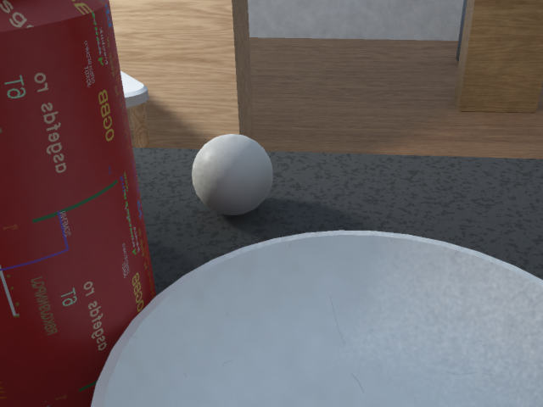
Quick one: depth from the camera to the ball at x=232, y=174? Approx. 0.239 meters.
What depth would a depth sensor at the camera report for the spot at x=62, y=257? Approx. 0.132 meters.
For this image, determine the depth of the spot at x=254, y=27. Approx. 3.429 meters.
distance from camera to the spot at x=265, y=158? Approx. 0.250 meters.
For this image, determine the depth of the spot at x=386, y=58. Approx. 2.916 meters.
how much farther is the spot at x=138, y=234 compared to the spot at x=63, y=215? Approx. 0.029 meters.
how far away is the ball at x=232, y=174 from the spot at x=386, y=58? Approx. 2.849 meters.
